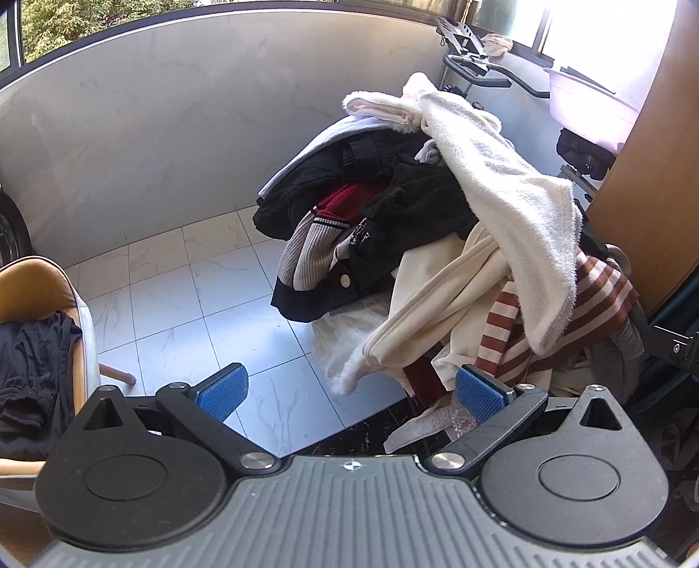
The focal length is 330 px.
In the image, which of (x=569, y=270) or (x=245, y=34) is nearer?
(x=569, y=270)

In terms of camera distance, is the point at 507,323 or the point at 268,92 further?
the point at 268,92

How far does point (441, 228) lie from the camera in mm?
525

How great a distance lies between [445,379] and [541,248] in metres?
0.245

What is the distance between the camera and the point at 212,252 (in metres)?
1.357

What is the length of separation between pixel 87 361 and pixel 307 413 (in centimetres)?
69.1

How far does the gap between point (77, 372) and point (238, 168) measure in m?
1.145

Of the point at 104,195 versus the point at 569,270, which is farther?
the point at 104,195

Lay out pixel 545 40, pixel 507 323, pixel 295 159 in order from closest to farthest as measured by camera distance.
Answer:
pixel 507 323 < pixel 295 159 < pixel 545 40

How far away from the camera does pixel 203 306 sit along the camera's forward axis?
1186mm

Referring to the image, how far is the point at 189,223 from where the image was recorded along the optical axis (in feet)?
4.752

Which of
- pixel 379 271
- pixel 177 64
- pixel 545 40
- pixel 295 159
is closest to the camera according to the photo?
pixel 379 271

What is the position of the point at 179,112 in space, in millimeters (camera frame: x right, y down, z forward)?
(-687, -698, 1033)

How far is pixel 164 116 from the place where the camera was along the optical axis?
1009 millimetres

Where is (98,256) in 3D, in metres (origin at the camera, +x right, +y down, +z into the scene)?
(-1.246, -0.152, 1.243)

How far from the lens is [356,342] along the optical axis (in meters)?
0.610

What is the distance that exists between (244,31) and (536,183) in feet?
3.861

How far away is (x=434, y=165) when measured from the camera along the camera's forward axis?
21.15 inches

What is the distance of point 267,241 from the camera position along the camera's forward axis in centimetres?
144.8

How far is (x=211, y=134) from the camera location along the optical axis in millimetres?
1186

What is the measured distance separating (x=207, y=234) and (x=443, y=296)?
1.265 meters

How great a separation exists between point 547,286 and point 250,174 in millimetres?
1403

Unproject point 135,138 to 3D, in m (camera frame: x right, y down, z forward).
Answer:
(-0.869, -0.598, 0.998)
